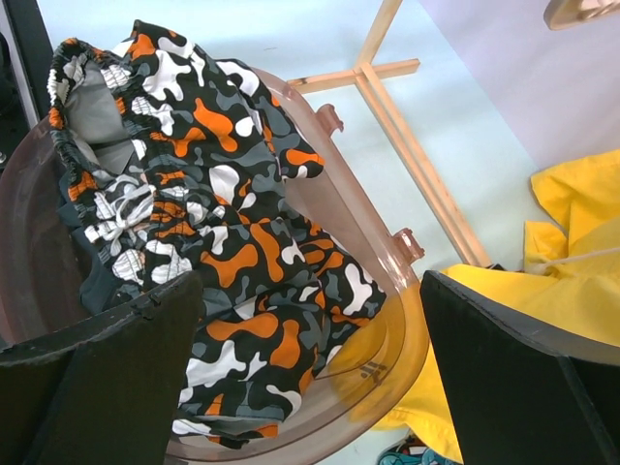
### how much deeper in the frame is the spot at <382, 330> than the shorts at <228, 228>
Roughly 11 centimetres

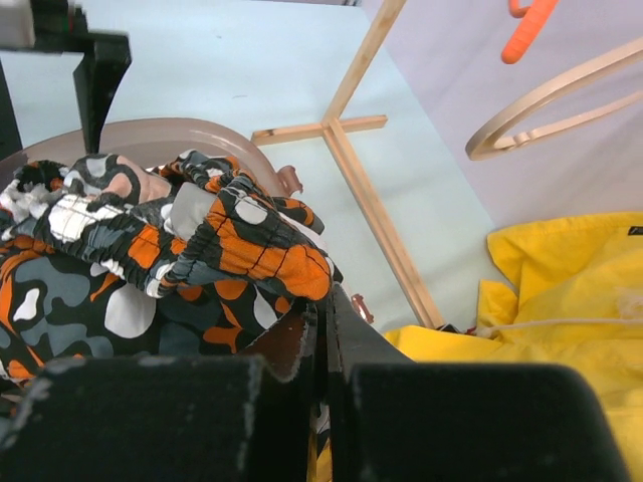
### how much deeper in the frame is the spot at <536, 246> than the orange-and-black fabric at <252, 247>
Roughly 52 centimetres

